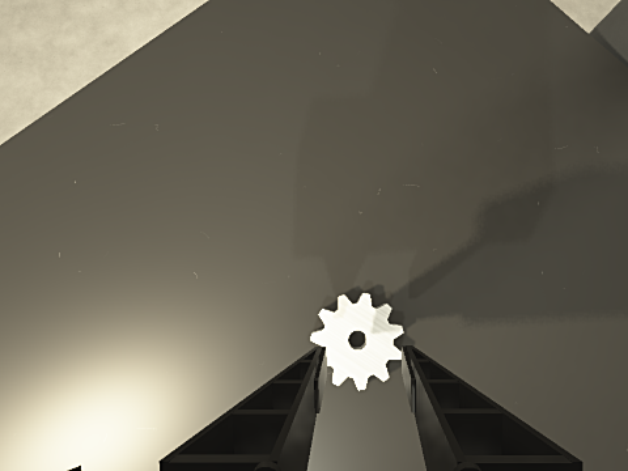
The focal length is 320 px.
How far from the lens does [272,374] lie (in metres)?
0.166

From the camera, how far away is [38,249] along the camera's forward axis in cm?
18.7

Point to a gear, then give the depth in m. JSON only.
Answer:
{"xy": [365, 353], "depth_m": 0.156}

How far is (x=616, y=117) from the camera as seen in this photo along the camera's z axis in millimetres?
177

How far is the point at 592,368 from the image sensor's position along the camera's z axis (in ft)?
0.504

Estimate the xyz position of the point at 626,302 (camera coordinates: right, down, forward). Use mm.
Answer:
(171, 37, 158)

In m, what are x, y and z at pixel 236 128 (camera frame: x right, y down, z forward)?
(-0.043, -0.062, 0.192)

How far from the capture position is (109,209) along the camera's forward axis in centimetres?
18.9

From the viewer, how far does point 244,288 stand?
17.5 centimetres

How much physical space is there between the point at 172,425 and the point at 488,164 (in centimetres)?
21.7

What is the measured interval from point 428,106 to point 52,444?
0.261m

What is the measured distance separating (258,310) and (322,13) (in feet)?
0.604

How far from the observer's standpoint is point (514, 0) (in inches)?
7.70

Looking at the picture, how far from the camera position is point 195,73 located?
0.658 feet

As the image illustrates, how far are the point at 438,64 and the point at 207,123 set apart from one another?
0.472ft

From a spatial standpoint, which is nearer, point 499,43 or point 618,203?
point 618,203
